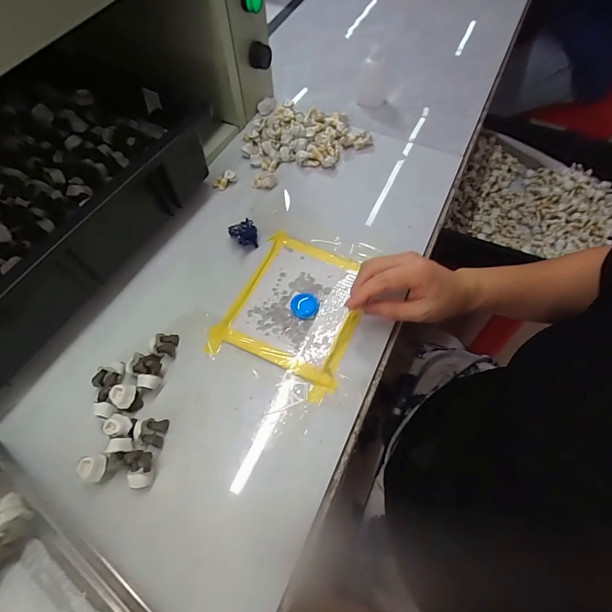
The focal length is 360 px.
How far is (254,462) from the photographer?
342mm

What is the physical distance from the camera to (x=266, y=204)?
1.580 ft

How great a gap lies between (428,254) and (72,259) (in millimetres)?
417

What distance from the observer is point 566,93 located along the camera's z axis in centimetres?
100.1

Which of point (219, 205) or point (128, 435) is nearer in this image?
point (128, 435)

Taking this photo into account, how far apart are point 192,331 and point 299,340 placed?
0.384 feet

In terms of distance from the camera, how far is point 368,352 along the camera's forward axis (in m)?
0.38

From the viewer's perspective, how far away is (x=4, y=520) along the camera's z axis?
294 mm

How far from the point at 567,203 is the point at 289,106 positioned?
2.031 ft

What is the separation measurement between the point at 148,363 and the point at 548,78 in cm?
120.3

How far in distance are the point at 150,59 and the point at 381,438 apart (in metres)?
0.56

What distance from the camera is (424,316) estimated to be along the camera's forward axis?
13.64 inches

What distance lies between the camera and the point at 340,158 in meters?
0.51

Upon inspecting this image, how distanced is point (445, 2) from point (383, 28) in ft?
0.46

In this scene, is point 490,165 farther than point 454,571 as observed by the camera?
Yes

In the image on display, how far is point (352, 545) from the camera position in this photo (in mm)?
461

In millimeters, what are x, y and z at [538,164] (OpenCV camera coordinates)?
(514, -312, 806)

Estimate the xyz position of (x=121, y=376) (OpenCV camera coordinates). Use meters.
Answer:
(-0.183, 0.070, 0.361)

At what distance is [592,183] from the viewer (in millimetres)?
773

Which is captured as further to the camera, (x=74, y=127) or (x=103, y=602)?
(x=74, y=127)

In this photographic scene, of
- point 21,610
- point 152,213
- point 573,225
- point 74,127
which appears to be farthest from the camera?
point 573,225

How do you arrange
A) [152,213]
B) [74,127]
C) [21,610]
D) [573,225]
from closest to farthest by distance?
[21,610]
[152,213]
[74,127]
[573,225]

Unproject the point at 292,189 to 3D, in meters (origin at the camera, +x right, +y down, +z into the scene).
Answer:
(-0.018, -0.156, 0.488)
